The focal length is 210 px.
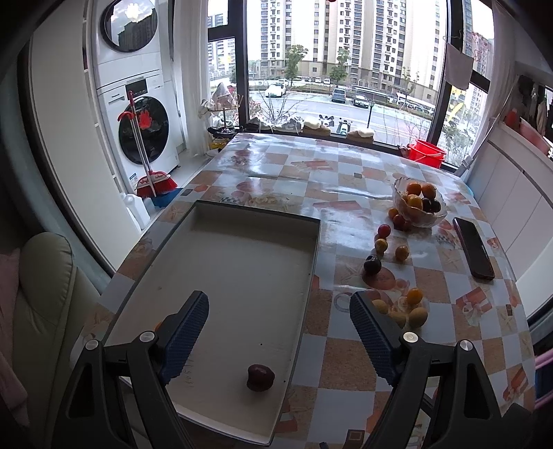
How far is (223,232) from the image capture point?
0.330m

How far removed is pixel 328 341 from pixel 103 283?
3.597 feet

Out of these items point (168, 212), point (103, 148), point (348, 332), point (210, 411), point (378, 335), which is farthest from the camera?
point (103, 148)

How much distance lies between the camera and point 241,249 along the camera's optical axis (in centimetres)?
30.7

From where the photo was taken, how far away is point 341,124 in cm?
178.7

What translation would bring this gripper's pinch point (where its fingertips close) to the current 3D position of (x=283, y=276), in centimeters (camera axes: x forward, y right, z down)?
(14.7, 0.8, 1.8)

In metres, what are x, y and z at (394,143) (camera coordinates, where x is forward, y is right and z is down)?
(1.611, 1.061, -0.858)

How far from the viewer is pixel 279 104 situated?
5.965 feet

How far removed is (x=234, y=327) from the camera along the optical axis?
0.226 m

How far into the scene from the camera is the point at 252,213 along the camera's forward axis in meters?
0.329

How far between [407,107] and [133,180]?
2.333 metres

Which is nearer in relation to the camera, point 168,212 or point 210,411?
point 210,411

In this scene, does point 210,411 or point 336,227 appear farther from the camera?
point 336,227

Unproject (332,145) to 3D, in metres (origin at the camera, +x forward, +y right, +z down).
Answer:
(0.589, 0.164, -0.275)

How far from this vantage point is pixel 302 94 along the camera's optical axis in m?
1.776

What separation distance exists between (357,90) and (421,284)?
2069 mm

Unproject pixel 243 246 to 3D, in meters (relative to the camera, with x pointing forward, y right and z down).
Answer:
(0.312, -0.051, 0.014)

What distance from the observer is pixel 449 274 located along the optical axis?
0.895 ft

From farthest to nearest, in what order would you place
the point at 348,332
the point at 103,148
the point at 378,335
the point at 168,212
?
the point at 103,148, the point at 168,212, the point at 348,332, the point at 378,335

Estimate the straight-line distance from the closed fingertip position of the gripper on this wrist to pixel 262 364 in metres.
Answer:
0.122

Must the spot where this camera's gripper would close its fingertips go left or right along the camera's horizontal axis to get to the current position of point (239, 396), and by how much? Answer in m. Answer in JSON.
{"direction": "left", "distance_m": 0.039}

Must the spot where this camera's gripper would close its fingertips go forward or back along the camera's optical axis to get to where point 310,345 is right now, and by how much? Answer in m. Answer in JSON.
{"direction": "forward", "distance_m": 0.085}

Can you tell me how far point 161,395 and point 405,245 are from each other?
0.376m

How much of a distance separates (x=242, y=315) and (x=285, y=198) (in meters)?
0.241

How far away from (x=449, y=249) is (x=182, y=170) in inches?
70.59

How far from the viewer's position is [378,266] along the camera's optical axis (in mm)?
269

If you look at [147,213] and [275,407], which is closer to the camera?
[275,407]
